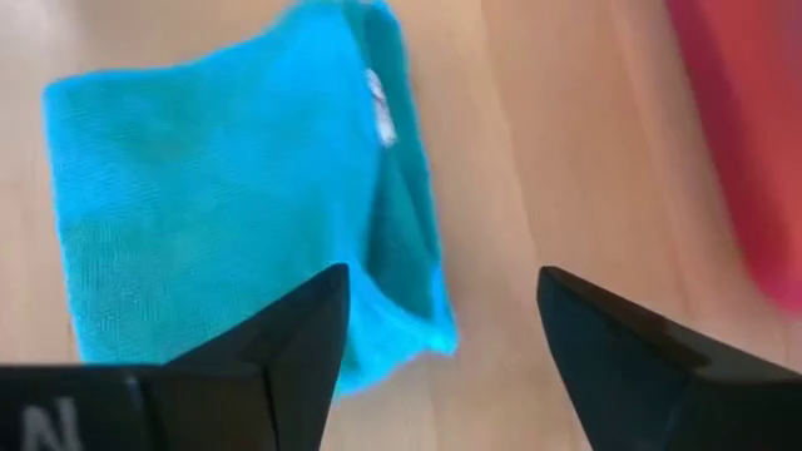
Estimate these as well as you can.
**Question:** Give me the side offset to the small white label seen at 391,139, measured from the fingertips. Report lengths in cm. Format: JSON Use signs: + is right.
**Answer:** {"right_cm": -1.3}

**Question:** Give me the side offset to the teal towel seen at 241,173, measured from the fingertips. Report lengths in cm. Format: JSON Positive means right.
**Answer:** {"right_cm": -7.2}

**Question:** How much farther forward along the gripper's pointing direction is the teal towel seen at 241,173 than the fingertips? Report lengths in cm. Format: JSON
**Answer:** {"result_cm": 6.0}

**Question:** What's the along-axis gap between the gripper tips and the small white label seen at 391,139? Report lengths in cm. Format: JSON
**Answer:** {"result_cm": 6.1}

